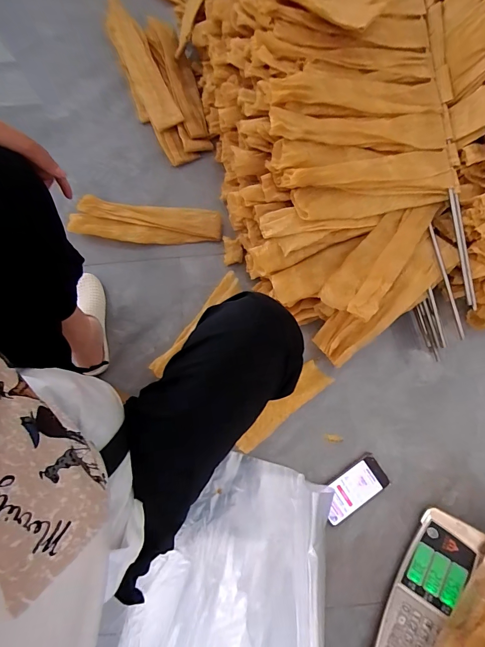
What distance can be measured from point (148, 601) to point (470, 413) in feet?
2.588

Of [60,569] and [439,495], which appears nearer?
[60,569]

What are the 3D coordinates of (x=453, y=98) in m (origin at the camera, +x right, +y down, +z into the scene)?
(0.435, -0.464, 0.707)

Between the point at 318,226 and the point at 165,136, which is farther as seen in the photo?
the point at 165,136

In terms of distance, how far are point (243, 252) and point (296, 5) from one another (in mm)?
525

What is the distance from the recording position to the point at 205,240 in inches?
33.91

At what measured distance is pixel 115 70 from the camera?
98.1 centimetres

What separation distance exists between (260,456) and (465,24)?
973 millimetres

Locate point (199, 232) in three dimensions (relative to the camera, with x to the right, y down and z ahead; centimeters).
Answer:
(-10.8, -22.7, 85.7)

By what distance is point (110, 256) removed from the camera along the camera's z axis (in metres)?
0.847

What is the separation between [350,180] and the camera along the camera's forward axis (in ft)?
2.193

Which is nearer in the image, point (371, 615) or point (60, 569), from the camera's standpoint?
point (60, 569)

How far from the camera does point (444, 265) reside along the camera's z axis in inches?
28.08

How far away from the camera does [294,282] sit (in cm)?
70.2

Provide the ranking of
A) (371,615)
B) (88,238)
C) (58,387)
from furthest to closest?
(88,238)
(371,615)
(58,387)

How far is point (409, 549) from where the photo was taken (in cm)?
68.9

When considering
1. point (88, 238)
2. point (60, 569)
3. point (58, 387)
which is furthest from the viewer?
point (88, 238)

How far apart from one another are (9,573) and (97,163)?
932 millimetres

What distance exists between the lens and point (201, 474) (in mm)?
440

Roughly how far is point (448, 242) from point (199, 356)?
24.47 inches

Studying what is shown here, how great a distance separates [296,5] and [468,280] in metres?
0.679

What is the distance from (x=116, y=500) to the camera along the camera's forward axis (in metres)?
0.393

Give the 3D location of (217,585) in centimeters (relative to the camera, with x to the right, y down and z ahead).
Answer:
(-5.1, 52.7, 68.9)
